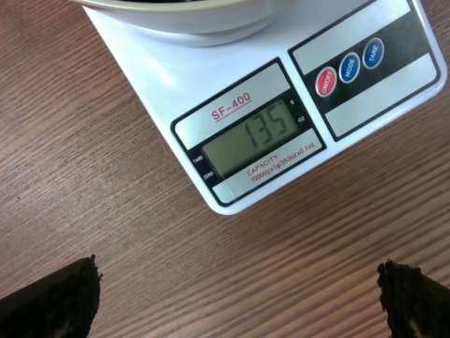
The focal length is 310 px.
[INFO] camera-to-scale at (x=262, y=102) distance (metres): 0.16
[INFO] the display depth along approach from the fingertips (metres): 0.09
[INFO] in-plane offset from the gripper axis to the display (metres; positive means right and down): (0.01, -0.02)
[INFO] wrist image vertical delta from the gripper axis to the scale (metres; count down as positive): -0.03
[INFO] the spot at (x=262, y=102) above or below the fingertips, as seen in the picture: above
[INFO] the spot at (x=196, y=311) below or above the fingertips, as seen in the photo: below
